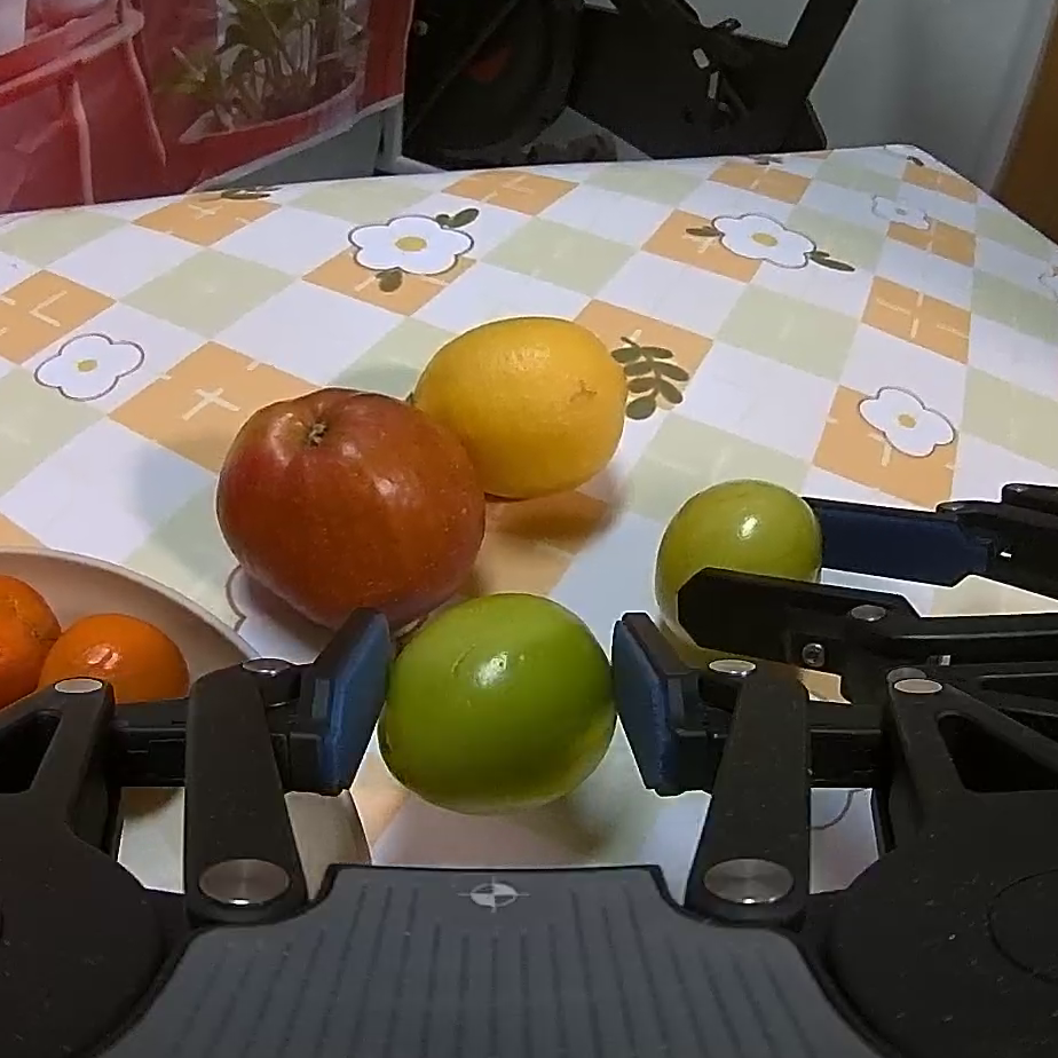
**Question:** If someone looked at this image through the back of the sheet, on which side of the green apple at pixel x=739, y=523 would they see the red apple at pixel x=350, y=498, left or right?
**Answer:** right

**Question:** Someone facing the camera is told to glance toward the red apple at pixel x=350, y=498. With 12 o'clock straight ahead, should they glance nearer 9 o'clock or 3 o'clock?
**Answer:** 3 o'clock

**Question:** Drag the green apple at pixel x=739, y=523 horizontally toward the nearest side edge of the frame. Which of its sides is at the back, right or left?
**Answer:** left

